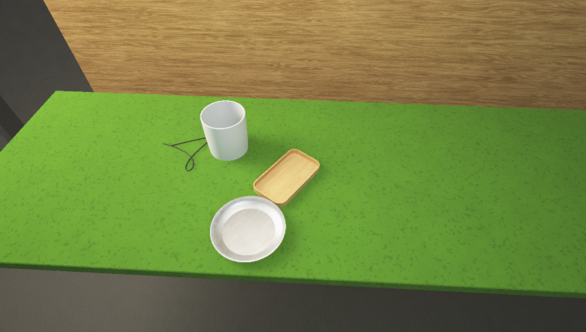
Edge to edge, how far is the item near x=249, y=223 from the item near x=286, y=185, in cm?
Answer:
roughly 0.5 centimeters
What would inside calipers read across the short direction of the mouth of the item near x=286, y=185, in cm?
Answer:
roughly 9.5 centimeters
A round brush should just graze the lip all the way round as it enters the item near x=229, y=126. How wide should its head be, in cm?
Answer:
roughly 10.9 centimeters
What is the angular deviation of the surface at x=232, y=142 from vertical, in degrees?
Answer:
roughly 1 deg
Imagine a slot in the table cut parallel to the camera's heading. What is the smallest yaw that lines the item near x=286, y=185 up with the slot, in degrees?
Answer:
roughly 38 deg
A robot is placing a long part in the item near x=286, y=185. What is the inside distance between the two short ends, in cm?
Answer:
roughly 16.8 centimeters
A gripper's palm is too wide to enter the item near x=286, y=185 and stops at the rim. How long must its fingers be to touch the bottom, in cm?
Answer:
roughly 1.4 centimeters
